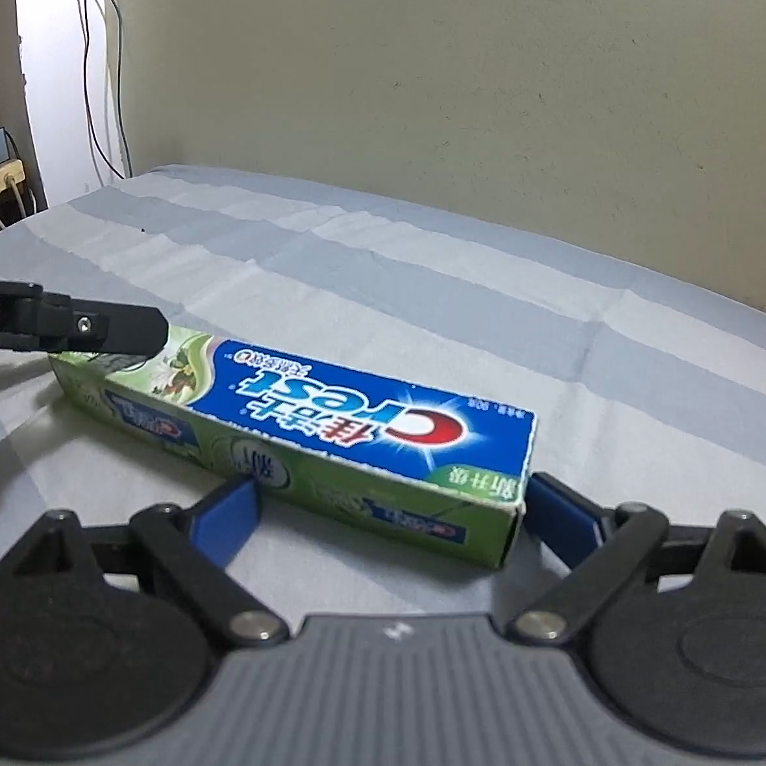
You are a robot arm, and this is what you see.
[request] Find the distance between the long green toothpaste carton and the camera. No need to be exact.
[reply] It's roughly 12 centimetres from the lens.
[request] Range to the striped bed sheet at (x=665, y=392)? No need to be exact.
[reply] Around 19 centimetres.
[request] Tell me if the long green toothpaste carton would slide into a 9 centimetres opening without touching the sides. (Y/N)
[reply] Y.
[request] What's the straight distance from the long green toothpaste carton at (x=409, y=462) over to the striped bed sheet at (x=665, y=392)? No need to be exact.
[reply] Roughly 14 centimetres.
